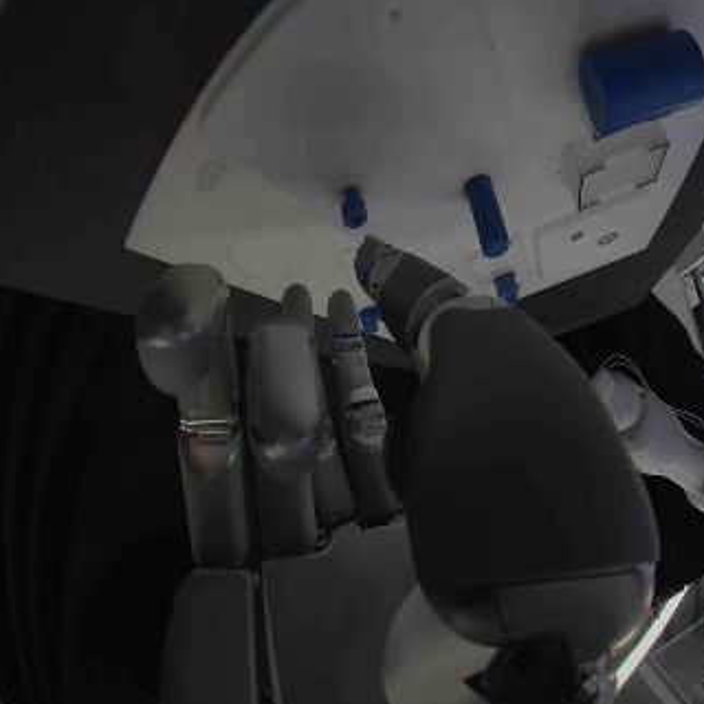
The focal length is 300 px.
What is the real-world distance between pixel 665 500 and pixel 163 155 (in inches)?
68.41

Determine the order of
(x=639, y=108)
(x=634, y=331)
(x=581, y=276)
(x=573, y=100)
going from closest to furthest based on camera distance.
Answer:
(x=639, y=108)
(x=573, y=100)
(x=581, y=276)
(x=634, y=331)

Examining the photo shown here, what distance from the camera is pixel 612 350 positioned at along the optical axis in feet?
3.278

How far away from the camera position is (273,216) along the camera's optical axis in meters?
0.175

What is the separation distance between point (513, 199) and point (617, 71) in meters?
0.110

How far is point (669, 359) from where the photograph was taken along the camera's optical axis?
34.57 inches

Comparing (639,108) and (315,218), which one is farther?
(315,218)

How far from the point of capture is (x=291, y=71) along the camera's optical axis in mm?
92

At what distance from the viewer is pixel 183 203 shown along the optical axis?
5.92 inches

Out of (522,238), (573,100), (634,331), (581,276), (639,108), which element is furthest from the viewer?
(634,331)

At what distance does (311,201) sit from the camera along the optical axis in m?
0.155

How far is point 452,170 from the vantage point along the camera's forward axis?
0.471 ft

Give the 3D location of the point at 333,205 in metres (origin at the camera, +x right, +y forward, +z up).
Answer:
(-0.012, 0.160, 0.065)

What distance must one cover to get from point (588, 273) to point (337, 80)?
0.400 m

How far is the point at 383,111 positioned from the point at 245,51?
0.060 metres

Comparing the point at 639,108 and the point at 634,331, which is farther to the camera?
the point at 634,331

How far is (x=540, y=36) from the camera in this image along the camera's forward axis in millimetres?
82

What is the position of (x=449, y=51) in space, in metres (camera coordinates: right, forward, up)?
(0.033, 0.087, 0.093)

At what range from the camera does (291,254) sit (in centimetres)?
21.1

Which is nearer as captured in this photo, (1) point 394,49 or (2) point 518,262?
(1) point 394,49

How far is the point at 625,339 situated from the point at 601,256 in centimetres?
116.9

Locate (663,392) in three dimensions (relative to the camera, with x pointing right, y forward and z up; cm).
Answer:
(144.4, 88.0, -16.5)

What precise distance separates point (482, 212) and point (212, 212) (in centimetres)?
15.5
